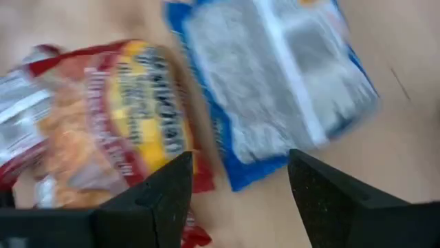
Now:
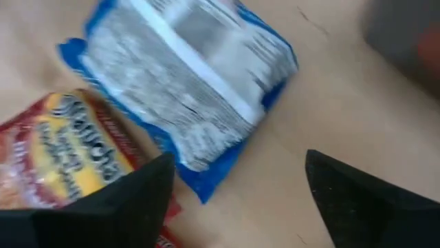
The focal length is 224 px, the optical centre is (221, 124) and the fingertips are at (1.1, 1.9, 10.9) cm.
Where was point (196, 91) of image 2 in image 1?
[280, 98]
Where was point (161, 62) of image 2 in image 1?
[260, 60]
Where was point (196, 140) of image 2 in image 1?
[254, 136]
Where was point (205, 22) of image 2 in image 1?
[315, 46]
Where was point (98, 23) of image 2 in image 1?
[215, 1]
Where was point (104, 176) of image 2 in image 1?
[166, 133]
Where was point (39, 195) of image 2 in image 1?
[104, 125]
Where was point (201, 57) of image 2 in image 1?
[300, 72]
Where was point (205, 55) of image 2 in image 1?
[304, 72]
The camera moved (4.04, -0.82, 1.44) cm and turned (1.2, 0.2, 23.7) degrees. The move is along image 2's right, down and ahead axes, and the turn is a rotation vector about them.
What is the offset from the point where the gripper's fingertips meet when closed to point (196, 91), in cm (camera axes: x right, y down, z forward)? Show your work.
In image 1: (280, 98)
Lens distortion: small
Without the rotation = (280, 98) rotated by (-1.2, -0.2, -23.7) degrees = (265, 81)
Parallax in x = 265 - 196 = 69 px
Pixels from centre = 265 - 221 = 44 px
Depth = (focal length * move right - pixels from centre * move ahead) / parallax = (224 * 4.04 - 44 * 1.44) / 69 = (904.96 - 63.36) / 69 = 841.6 / 69 = 12.2 cm
Right of the camera = (x - centre x) * depth / focal length = (196 - 221) * 12.2 / 224 = -1.4 cm
Down from the camera = (y - centre y) * depth / focal length = (91 - 124) * 12.2 / 224 = -1.8 cm
From the fingertips = (right, down, depth) - fingertips = (-1.4, -1.8, 12.2) - (1.1, 1.9, 10.9) = (-2.5, -3.7, 1.3) cm
Is that point where the fingertips would close? no
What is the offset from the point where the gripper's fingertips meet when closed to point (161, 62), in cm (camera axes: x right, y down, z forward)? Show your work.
In image 1: (260, 60)
Lens distortion: small
Without the rotation = (260, 60) rotated by (-1.2, -0.2, -23.7) degrees = (231, 55)
Parallax in x = 231 - 161 = 70 px
Pixels from centre = 231 - 221 = 10 px
Depth = (focal length * move right - pixels from centre * move ahead) / parallax = (224 * 4.04 - 10 * 1.44) / 70 = (904.96 - 14.4) / 70 = 890.56 / 70 = 12.7 cm
Right of the camera = (x - centre x) * depth / focal length = (161 - 221) * 12.7 / 224 = -3.4 cm
Down from the camera = (y - centre y) * depth / focal length = (62 - 124) * 12.7 / 224 = -3.5 cm
From the fingertips = (right, down, depth) - fingertips = (-3.4, -3.5, 12.7) - (1.1, 1.9, 10.9) = (-4.5, -5.4, 1.8) cm
Is that point where the fingertips would close? no
